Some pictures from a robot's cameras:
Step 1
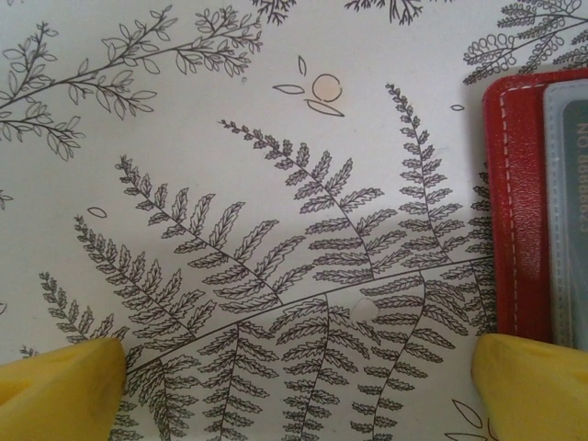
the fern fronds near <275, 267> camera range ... 9 cm
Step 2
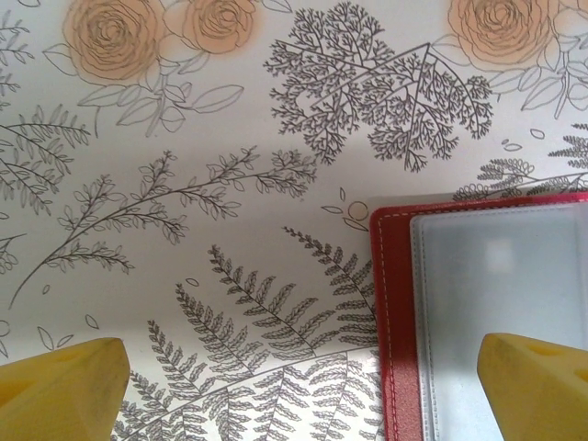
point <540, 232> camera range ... 13 cm
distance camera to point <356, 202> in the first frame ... 9 cm
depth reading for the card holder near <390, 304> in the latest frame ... 13 cm
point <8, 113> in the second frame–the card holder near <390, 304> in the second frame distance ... 16 cm
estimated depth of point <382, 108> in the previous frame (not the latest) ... 9 cm
